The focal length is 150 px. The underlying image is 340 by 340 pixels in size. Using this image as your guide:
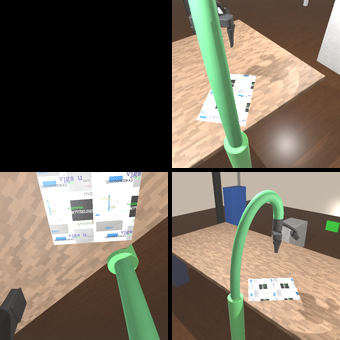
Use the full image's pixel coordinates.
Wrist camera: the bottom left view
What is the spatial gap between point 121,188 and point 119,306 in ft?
6.07

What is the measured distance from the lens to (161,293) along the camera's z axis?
1772mm

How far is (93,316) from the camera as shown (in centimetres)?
210.1

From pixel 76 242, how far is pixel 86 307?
66.60 inches

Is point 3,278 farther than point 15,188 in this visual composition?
Yes

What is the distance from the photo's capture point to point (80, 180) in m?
0.31

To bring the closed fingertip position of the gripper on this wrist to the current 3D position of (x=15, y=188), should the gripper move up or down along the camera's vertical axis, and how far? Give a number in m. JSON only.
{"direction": "up", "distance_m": 0.168}

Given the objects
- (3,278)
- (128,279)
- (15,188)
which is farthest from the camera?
(3,278)

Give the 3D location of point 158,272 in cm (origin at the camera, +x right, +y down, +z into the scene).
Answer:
(76.1, 16.1, 153.4)

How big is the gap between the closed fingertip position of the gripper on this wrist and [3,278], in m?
0.49

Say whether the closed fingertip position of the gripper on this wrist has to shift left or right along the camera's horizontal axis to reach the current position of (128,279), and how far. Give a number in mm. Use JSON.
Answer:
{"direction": "right", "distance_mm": 98}

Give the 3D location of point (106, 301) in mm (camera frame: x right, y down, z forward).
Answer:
(273, 555, 1866)

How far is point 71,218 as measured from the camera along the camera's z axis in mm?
366

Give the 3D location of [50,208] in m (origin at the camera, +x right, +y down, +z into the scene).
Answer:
(-0.076, -0.109, 0.351)

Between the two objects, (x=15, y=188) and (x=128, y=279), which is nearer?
(x=15, y=188)

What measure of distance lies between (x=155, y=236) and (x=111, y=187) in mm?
1079

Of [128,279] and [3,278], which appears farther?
[3,278]

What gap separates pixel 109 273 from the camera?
153.9 centimetres

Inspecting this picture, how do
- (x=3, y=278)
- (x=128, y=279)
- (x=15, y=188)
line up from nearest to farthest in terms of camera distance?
(x=15, y=188) → (x=128, y=279) → (x=3, y=278)

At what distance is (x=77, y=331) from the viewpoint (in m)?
2.40

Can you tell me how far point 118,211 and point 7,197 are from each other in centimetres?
24.9

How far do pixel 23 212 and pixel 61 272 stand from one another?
213 millimetres

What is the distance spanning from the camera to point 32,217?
365mm

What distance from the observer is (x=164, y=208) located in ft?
1.16

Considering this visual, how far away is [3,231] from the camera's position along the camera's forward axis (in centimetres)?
39.0

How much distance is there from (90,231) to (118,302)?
1.67 meters
